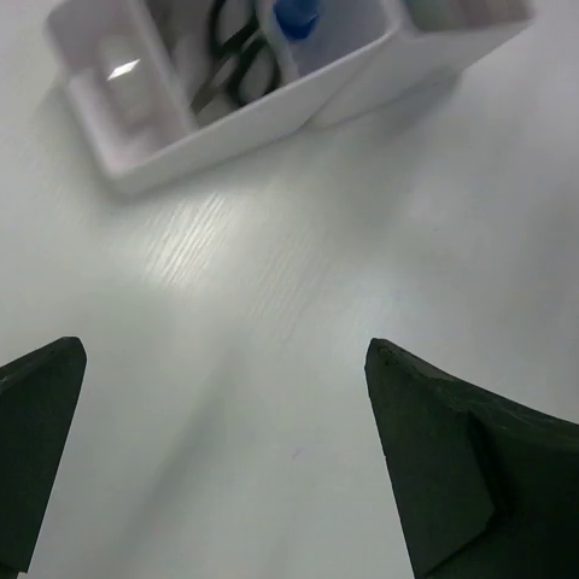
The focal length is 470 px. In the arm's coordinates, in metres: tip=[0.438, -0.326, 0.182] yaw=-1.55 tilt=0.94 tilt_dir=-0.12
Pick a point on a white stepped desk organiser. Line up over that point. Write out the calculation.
White stepped desk organiser: at (375, 57)
Spot straight below the gripper: (186, 330)
Offset right in the image ≈ 0.083 m
Offset up in the image ≈ 0.134 m
Image right, in the arm's axes = (cos(yaw), sin(yaw)) = (cos(-1.55), sin(-1.55)) = (0.021, -1.000)
Image up, in the arm's axes = (-sin(yaw), cos(yaw)) = (1.000, 0.021)
Move = offset right × image right + offset up × image up = 0.083 × (0.021, -1.000) + 0.134 × (1.000, 0.021) = (0.136, -0.080) m
Target = tip + move = (0.438, -0.326) + (0.136, -0.080) = (0.574, -0.406) m
Length of the move = √(0.136² + (-0.080)²) = 0.158 m
Lined up before moving (within 0.02 m)? 0.158 ≥ 0.02, so no
